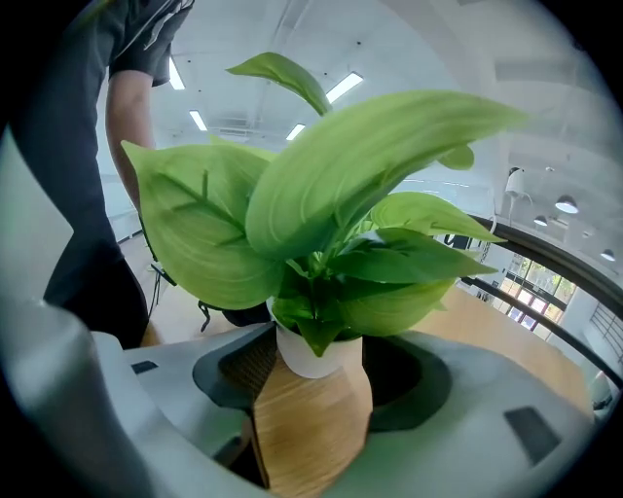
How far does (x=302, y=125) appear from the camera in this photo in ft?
9.613

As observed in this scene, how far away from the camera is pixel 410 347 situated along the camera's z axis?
0.200ft

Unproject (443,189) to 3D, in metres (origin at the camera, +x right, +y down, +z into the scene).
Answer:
(3.718, -1.754, 3.193)

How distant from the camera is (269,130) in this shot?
3.627m

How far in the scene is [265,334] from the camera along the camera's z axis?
0.291 ft

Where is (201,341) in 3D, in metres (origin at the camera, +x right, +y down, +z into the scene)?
(-0.059, 0.049, 0.059)

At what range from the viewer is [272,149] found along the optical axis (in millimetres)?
4232

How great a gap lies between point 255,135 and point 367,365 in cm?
542.0

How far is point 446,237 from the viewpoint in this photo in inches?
24.33

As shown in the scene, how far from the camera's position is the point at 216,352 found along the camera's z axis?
0.181 ft

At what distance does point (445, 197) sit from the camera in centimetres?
318.7

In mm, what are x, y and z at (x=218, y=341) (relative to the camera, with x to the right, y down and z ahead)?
(-52, 50, 64)

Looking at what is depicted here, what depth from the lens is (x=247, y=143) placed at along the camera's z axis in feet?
12.658
